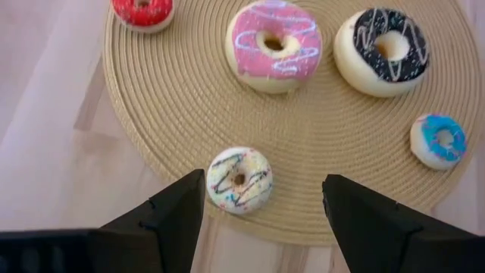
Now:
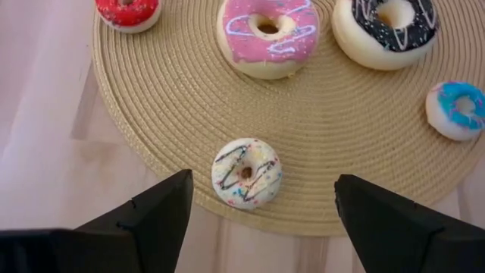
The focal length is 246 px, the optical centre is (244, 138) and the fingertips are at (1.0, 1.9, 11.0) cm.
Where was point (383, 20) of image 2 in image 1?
[381, 51]
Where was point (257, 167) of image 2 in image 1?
[251, 176]
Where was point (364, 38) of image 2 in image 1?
[362, 65]
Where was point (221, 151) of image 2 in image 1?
[218, 156]
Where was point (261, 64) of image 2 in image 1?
[264, 78]
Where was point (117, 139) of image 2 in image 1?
[120, 134]
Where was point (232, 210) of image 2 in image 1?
[222, 213]
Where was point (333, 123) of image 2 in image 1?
[325, 141]
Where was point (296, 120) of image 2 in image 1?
[291, 135]
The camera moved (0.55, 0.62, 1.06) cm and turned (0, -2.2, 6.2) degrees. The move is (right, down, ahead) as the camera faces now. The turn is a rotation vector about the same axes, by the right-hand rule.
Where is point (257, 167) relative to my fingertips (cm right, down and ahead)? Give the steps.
Match in image 1: (251, 176)
Lens distortion: small
Corrected for the turn = (251, 176) rotated by (0, 2.2, -6.2) degrees = (265, 175)
Disparity in x = 265 − 257 = 8 px, too small to triangulate
Depth ≈ 16.7 cm
Right of the camera = (x − centre x) × depth ÷ focal length = (257 − 244) × 16.7 ÷ 246 = 0.9 cm
Down from the camera = (y − centre y) × depth ÷ focal length = (167 − 138) × 16.7 ÷ 246 = 2.0 cm
From the fingertips = (right, down, depth) − fingertips = (0.9, 2.0, 16.7) − (1.0, 1.9, 11.0) = (-0.1, 0.1, 5.7) cm
Between the fingers? no
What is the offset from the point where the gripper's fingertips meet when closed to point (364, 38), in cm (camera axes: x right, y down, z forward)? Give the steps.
Match in image 1: (362, 65)
Lens distortion: small
Corrected for the turn = (362, 65) rotated by (0, 2.2, -6.2) degrees = (365, 51)
Disparity in y = 51 − 38 = 13 px
Pixels from centre = 51 − 138 = -87 px
Depth = (focal length × move down − pixels from centre × move ahead) ÷ disparity = (246 × 0.62 − (-87) × 1.06) ÷ 13 = (152.52 − (-92.22)) ÷ 13 = 244.74 ÷ 13 = 18.8 cm
Right of the camera ≈ 9.3 cm
Down from the camera ≈ -7.8 cm
From the fingertips = (right, down, depth) − fingertips = (9.3, -7.8, 18.8) − (1.0, 1.9, 11.0) = (8.3, -9.7, 7.8) cm
Between the fingers? no
